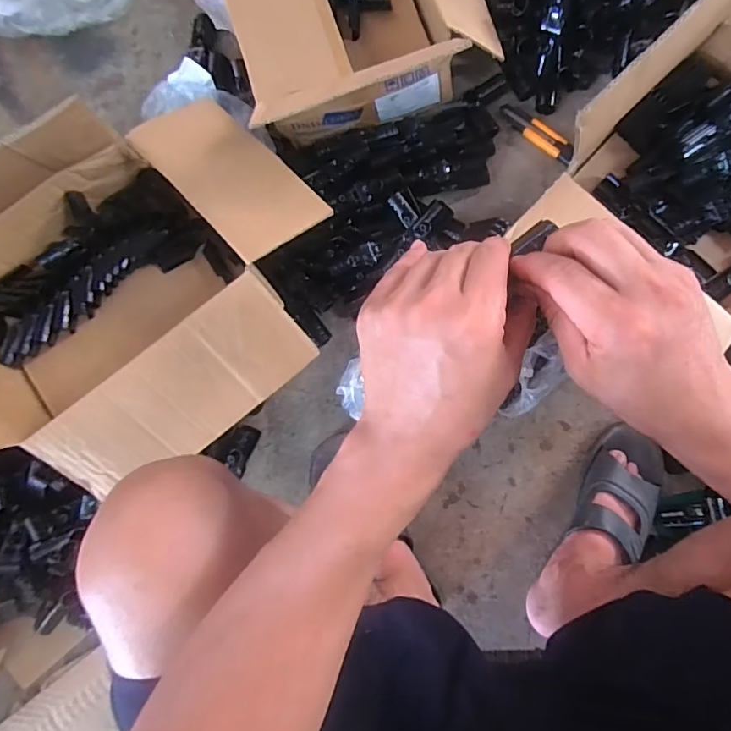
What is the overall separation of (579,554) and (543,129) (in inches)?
24.80

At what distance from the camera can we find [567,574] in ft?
1.964

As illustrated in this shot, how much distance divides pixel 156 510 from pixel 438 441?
196 millimetres

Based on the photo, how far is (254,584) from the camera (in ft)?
0.985

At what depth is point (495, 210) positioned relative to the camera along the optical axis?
0.750 metres

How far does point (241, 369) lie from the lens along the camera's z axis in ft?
2.072

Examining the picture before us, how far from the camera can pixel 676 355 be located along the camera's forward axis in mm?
228

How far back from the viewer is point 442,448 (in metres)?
0.274

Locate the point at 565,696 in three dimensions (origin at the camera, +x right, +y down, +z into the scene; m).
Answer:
(0.175, 0.282, 0.431)

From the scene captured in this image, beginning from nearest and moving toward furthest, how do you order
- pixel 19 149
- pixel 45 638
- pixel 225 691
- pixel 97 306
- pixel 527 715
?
pixel 225 691 → pixel 527 715 → pixel 19 149 → pixel 97 306 → pixel 45 638

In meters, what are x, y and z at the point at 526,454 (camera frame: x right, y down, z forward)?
(0.240, 0.127, 0.710)

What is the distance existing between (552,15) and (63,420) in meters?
0.843

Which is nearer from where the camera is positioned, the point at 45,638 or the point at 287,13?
the point at 287,13

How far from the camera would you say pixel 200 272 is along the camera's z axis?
0.730 metres

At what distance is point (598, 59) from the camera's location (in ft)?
2.269

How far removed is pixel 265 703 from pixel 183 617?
0.274ft

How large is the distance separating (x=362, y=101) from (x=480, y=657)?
683mm

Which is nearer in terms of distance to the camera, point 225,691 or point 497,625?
point 225,691

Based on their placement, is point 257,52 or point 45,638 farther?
point 45,638

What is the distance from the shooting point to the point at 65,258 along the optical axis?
28.11 inches

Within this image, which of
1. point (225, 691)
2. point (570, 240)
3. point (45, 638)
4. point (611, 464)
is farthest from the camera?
point (45, 638)

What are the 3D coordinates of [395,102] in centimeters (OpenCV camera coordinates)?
(4.7, -39.3, 69.9)

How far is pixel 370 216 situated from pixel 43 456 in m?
0.502
